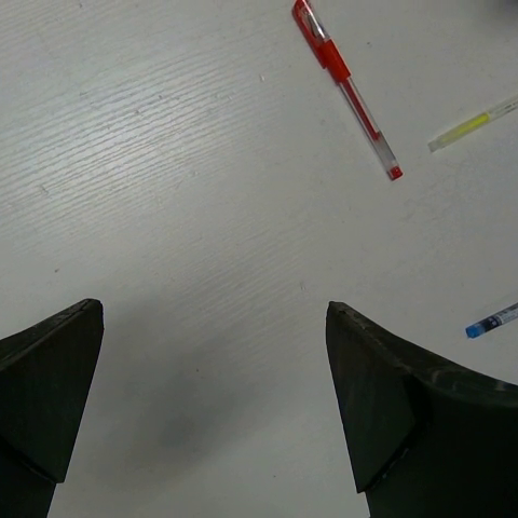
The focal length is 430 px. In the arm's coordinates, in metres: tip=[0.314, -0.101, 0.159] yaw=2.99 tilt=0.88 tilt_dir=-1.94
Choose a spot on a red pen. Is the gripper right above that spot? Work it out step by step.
Red pen: pixel (323, 45)
Spot straight below the gripper: (166, 280)
Gap right in the picture: about 0.109 m
Gap up in the picture: about 0.166 m
Picture right, in the arm's axes = (cos(yaw), sin(yaw)) = (cos(2.99), sin(2.99)) = (-0.989, 0.151)
Picture up, in the arm's axes = (-sin(yaw), cos(yaw)) = (-0.151, -0.989)
Move = gap right * picture right + gap up * picture up = 0.109 * (-0.989, 0.151) + 0.166 * (-0.151, -0.989) = (-0.133, -0.148) m
Goal = tip + move = (0.314, -0.101) + (-0.133, -0.148) = (0.181, -0.249) m
Length of the move = sqrt((-0.133)^2 + (-0.148)^2) = 0.199 m
Lined up (within 0.02 m)? 0.199 >= 0.02, so no
